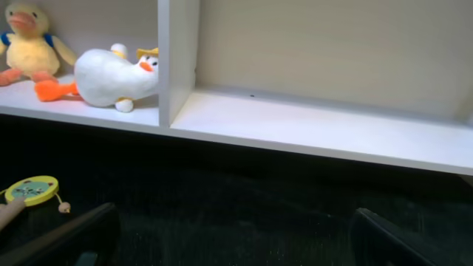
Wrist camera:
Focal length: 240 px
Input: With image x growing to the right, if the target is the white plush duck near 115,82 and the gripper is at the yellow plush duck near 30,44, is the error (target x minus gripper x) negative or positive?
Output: Positive
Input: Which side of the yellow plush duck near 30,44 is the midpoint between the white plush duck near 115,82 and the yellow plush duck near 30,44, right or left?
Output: Right
